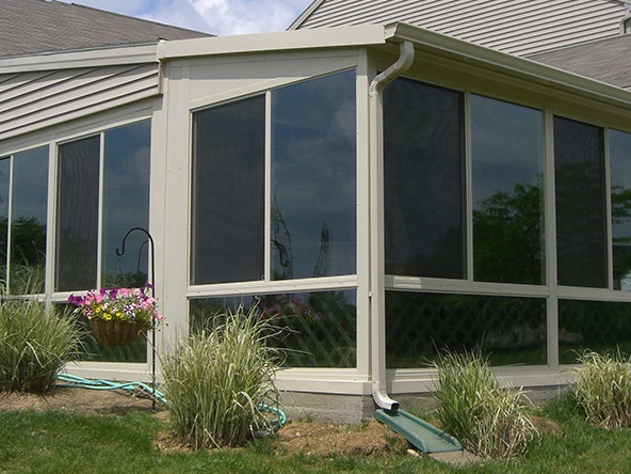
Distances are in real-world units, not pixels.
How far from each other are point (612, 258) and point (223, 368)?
4.05 metres

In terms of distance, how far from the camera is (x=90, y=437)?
20.2 feet

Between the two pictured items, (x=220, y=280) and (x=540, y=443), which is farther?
(x=220, y=280)

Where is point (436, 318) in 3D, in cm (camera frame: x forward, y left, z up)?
(715, -84, -56)

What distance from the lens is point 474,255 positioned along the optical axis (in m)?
7.43

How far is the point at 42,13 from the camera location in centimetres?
1586

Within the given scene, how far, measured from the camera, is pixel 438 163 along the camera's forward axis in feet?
24.0

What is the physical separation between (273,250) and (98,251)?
2.22m

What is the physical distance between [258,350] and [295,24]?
16.6m

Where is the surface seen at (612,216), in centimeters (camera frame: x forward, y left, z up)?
(876, -255, 18)

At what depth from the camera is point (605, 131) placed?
8.80 m

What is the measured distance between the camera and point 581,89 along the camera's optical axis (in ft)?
26.6

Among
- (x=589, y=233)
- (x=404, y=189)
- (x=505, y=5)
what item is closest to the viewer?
(x=404, y=189)

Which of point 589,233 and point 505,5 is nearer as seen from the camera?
point 589,233

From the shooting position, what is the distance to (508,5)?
1836 centimetres

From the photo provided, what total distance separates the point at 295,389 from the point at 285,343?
345mm

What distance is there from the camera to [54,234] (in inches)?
370

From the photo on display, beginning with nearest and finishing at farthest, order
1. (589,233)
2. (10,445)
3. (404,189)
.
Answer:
(10,445)
(404,189)
(589,233)

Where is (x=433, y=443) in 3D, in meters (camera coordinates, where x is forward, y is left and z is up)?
(6.21, -0.71, -1.23)

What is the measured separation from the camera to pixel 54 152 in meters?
9.49

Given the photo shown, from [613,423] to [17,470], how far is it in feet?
13.2

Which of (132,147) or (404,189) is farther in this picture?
(132,147)

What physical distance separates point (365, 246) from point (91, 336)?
10.5 ft
